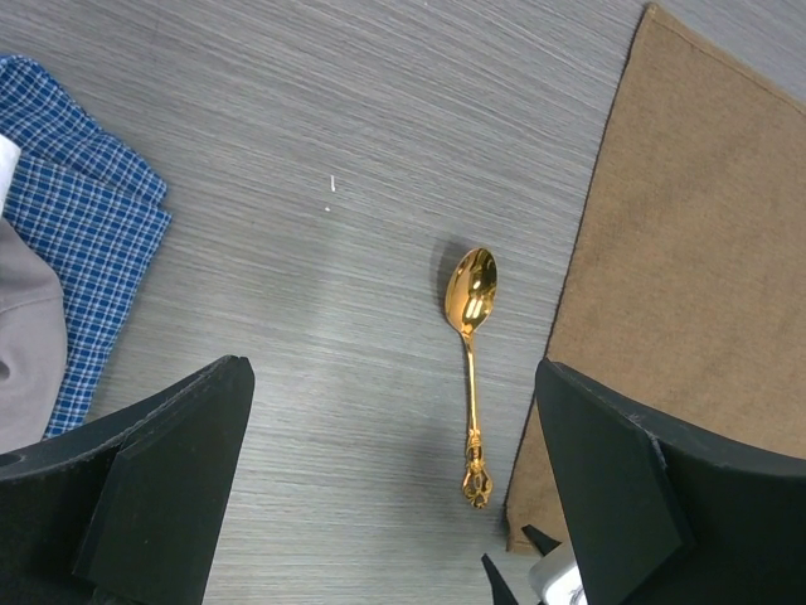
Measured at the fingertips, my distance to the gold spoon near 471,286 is 0.205 m.
